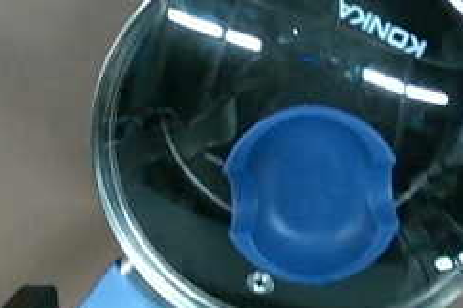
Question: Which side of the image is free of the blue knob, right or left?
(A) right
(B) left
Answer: (B)

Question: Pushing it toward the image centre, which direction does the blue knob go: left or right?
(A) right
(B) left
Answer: (B)

